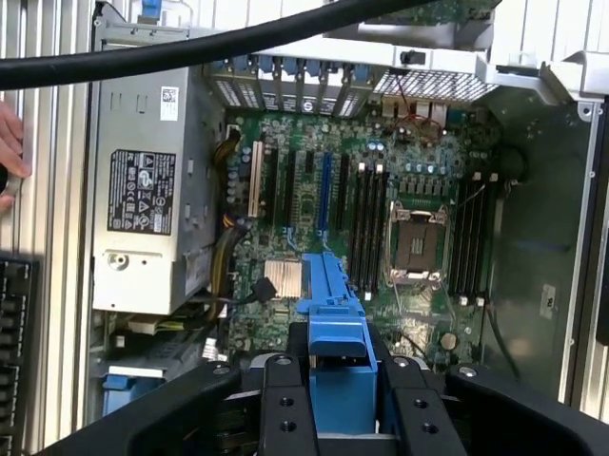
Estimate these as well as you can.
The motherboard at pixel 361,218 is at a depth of 0.446 m.
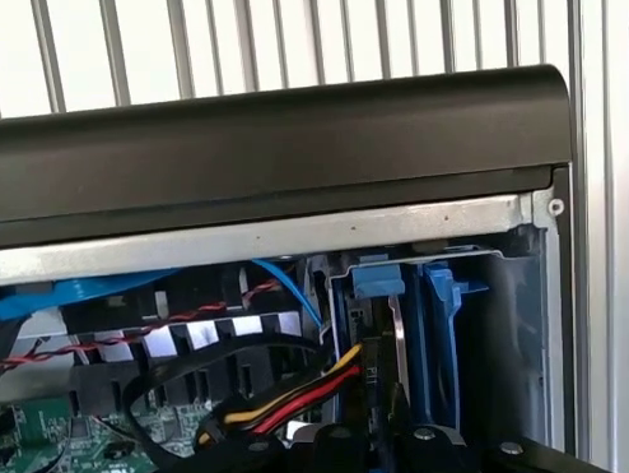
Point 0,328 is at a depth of 0.188 m.
